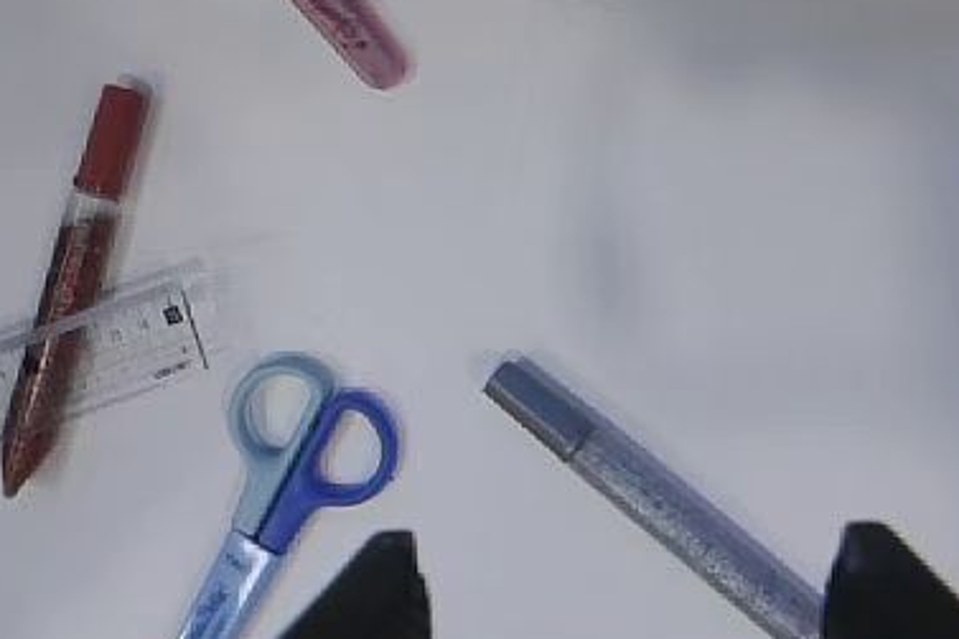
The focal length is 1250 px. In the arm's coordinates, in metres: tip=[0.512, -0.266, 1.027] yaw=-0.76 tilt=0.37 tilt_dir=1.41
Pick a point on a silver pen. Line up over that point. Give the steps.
Silver pen: at (644, 490)
Where the gripper would land: (784, 292)
Offset right in the image ≈ -0.038 m
Offset up in the image ≈ -0.056 m
Image right, in the arm's axes = (cos(yaw), sin(yaw)) = (cos(-0.76), sin(-0.76)) = (0.725, -0.689)
Image up, in the arm's axes = (-sin(yaw), cos(yaw)) = (0.689, 0.725)
Move = offset right × image right + offset up × image up = -0.038 × (0.725, -0.689) + (-0.056) × (0.689, 0.725) = (-0.066, -0.014) m
New position = tip + move = (0.512, -0.266) + (-0.066, -0.014) = (0.446, -0.280) m
Length of the move = √((-0.066)² + (-0.014)²) = 0.067 m
Lined up to begin with (within 0.02 m)? 0.067 ≥ 0.02, so no
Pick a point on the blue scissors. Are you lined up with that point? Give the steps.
Blue scissors: at (288, 487)
Where the gripper would land: (784, 292)
Offset right in the image ≈ -0.148 m
Offset up in the image ≈ -0.061 m
Image right, in the arm's axes = (cos(yaw), sin(yaw)) = (cos(-0.76), sin(-0.76)) = (0.725, -0.689)
Image up, in the arm's axes = (-sin(yaw), cos(yaw)) = (0.689, 0.725)
Move = offset right × image right + offset up × image up = -0.148 × (0.725, -0.689) + (-0.061) × (0.689, 0.725) = (-0.149, 0.058) m
New position = tip + move = (0.512, -0.266) + (-0.149, 0.058) = (0.363, -0.208) m
Length of the move = √((-0.149)² + 0.058²) = 0.160 m
Lined up (within 0.02 m)? 0.160 ≥ 0.02, so no
